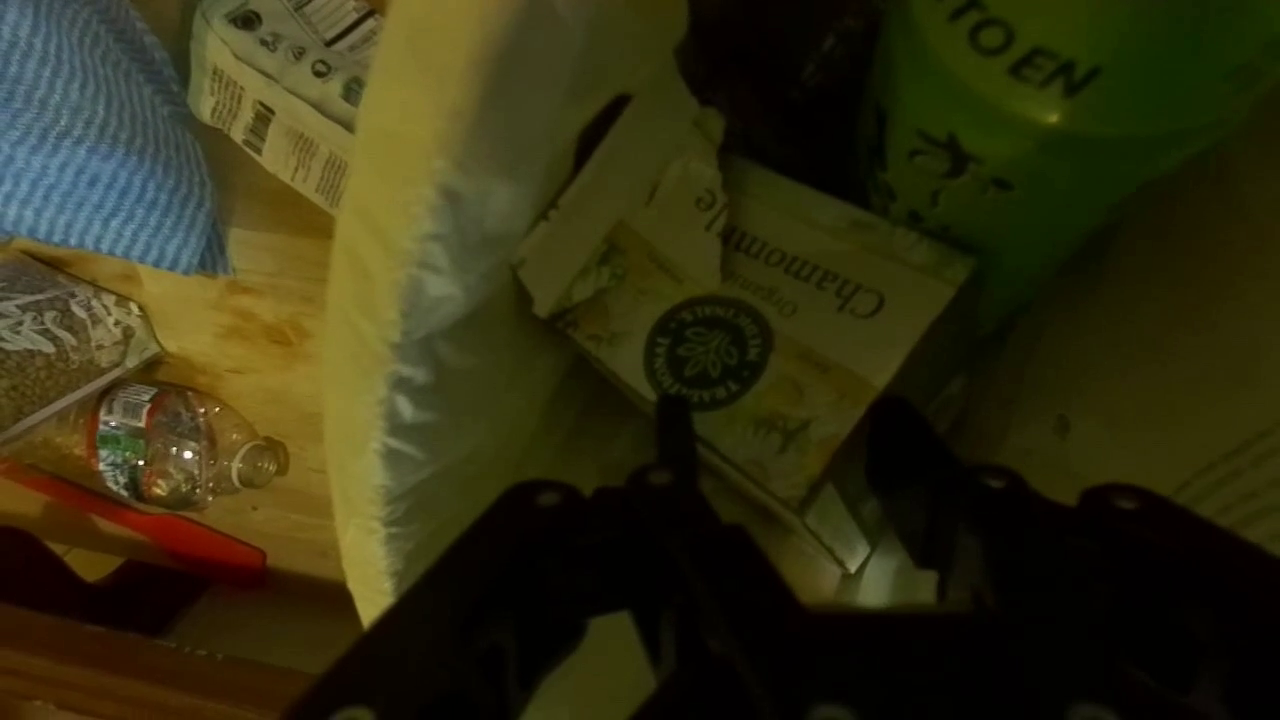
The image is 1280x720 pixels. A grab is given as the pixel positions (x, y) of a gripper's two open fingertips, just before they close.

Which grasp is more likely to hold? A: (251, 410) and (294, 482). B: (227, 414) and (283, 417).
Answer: A

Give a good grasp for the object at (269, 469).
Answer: [[250, 416], [291, 478]]

